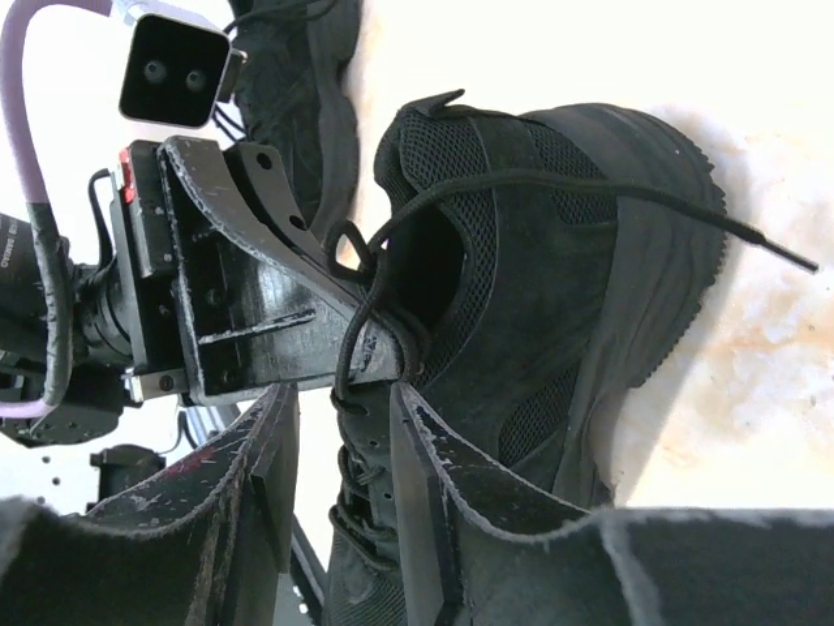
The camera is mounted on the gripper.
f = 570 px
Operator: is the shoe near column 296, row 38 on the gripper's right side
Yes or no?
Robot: No
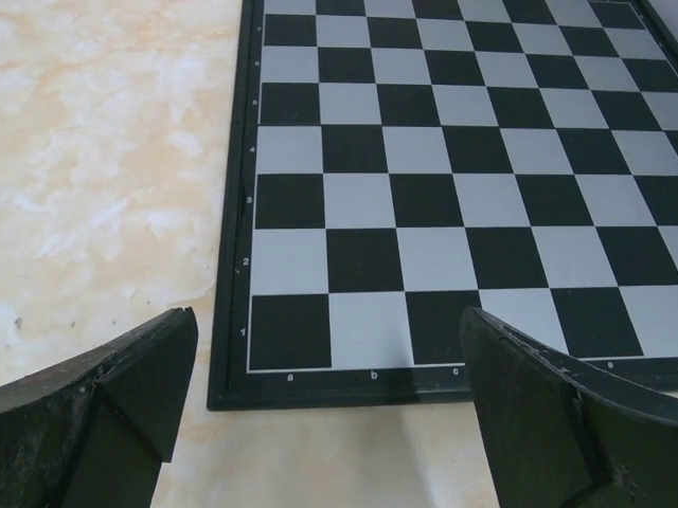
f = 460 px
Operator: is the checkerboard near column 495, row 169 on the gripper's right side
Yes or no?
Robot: Yes
